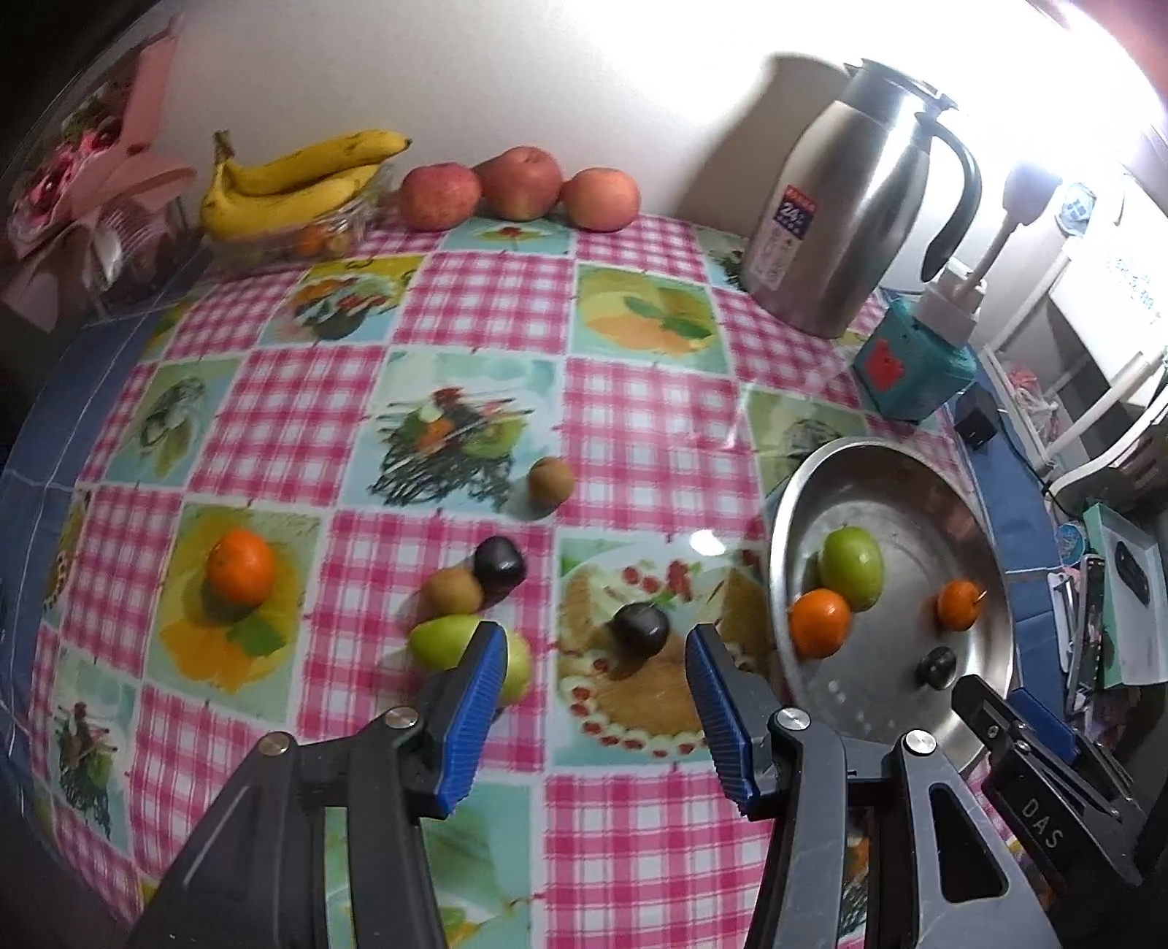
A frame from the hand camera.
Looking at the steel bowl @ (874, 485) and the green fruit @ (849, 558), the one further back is the steel bowl.
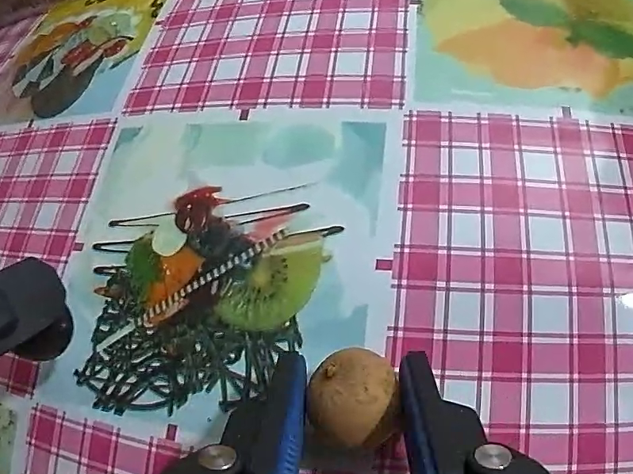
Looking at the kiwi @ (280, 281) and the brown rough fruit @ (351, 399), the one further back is the kiwi.
